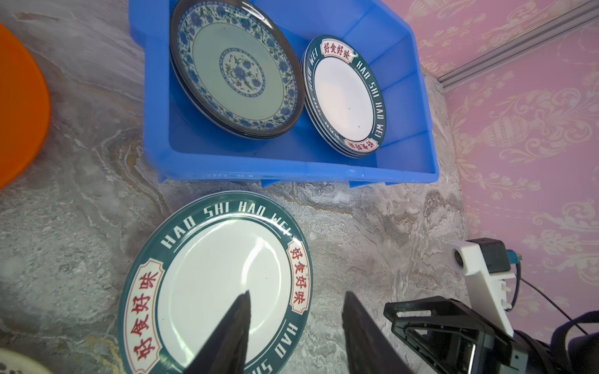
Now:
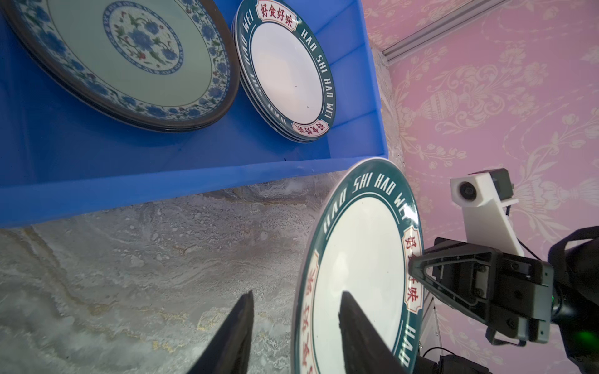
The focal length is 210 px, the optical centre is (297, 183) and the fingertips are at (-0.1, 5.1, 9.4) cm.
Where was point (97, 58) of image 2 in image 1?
[214, 85]
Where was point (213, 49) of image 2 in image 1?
[286, 78]
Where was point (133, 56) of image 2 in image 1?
[234, 84]
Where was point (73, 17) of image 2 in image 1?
[204, 60]
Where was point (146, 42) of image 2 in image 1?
[242, 75]
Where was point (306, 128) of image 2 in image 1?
[357, 145]
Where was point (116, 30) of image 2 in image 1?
[226, 67]
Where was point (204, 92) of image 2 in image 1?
[277, 110]
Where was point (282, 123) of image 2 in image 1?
[336, 139]
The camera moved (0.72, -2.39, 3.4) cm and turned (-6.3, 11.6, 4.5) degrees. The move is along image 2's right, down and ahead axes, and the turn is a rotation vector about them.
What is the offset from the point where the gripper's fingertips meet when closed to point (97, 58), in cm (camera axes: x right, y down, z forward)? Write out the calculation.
Same point in image 1: (214, 85)
Lens distortion: small
Without the rotation = (214, 85) rotated by (6.3, -11.6, -4.5) degrees = (142, 51)
Shift in x = 142 - 97 = 45 px
Pixels from centre = 142 - 297 = -155 px
Depth = (focal length * move right - pixels from centre * move ahead) / shift = (210 * 0.72 - (-155) * 3.4) / 45 = (151.2 - (-527)) / 45 = 678.2 / 45 = 15.1 cm
Right of the camera ~ -14.4 cm
Down from the camera ~ -8.4 cm
Offset = (right, down, depth) - fingertips = (-14.4, -8.4, 15.1) - (-0.1, 5.1, 9.4) = (-14.3, -13.5, 5.7) cm
Between the fingers? no
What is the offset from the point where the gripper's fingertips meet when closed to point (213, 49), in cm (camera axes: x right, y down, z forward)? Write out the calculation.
Same point in image 1: (286, 78)
Lens distortion: small
Without the rotation = (286, 78) rotated by (6.3, -11.6, -4.5) degrees = (230, 46)
Shift in x = 230 - 213 = 17 px
Pixels from centre = 230 - 297 = -67 px
Depth = (focal length * move right - pixels from centre * move ahead) / shift = (210 * 0.72 - (-67) * 3.4) / 17 = (151.2 - (-227.8)) / 17 = 379 / 17 = 22.3 cm
Right of the camera ~ -8.9 cm
Down from the camera ~ -13.4 cm
Offset = (right, down, depth) - fingertips = (-8.9, -13.4, 22.3) - (-0.1, 5.1, 9.4) = (-8.8, -18.5, 12.9) cm
Between the fingers? no
